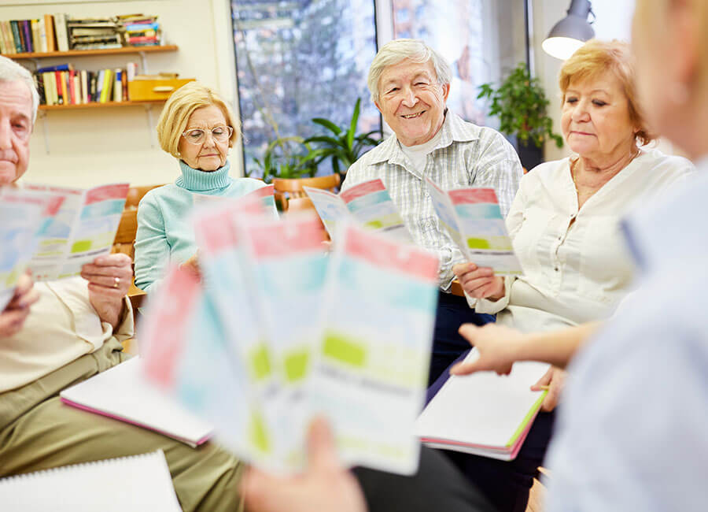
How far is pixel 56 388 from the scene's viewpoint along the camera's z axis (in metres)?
1.27

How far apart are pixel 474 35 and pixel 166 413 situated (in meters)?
4.79

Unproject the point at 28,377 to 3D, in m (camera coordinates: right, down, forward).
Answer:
(-0.70, 0.26, 1.23)

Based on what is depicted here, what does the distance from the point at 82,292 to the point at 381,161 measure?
1.18m

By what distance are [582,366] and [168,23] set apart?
5.17 m

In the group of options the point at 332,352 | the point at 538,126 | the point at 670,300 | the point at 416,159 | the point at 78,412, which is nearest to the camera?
the point at 670,300

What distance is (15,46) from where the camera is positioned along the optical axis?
4562 millimetres

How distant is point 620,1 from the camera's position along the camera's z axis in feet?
12.4

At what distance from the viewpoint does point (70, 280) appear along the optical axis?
1.38 meters

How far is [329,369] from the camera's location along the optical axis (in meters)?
0.57

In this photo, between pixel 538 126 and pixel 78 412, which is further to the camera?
pixel 538 126

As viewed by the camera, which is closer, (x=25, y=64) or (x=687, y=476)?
(x=687, y=476)

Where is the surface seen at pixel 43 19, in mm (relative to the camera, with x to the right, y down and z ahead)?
(-2445, -1863, 4539)

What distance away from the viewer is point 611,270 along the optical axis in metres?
1.42

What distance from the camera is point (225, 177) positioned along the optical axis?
7.32ft

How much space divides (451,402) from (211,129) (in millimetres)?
1441

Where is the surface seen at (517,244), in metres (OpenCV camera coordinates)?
(0.46, -0.03, 1.61)

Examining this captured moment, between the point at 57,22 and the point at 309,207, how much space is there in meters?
3.23

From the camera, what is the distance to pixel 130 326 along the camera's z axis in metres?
1.50

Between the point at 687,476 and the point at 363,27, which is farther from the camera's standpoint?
the point at 363,27

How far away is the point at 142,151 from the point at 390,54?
11.5 ft

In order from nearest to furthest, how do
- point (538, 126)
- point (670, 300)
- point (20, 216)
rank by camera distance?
point (670, 300)
point (20, 216)
point (538, 126)

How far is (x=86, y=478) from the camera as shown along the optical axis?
1.02 m
